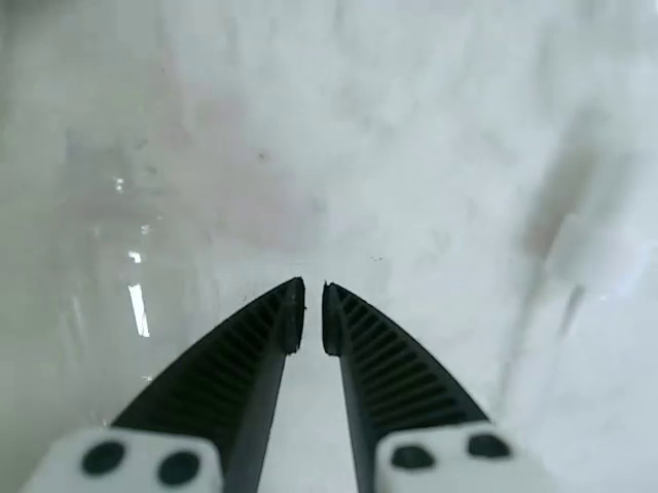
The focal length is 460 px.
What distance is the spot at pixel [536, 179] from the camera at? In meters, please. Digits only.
0.137
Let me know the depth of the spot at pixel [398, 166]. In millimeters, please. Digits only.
136
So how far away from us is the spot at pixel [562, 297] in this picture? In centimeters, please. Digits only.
14.7
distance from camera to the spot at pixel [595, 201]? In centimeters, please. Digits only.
13.5
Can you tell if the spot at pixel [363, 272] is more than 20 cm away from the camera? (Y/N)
N
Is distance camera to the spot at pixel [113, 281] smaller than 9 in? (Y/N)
Y
